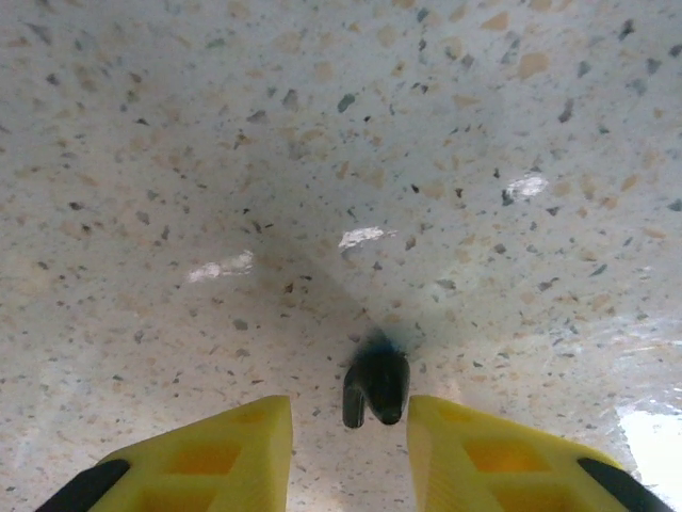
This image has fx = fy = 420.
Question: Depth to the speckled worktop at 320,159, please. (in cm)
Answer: I'd say 7.6 centimeters.

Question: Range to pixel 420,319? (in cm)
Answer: 9.7 centimeters, roughly.

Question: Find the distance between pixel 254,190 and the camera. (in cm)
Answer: Depth: 8.1 centimeters.

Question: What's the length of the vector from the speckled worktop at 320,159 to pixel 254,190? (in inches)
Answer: Close to 0.6 inches.

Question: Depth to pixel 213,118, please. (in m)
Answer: It's 0.073 meters away.

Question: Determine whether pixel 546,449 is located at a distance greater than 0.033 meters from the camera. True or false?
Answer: True.

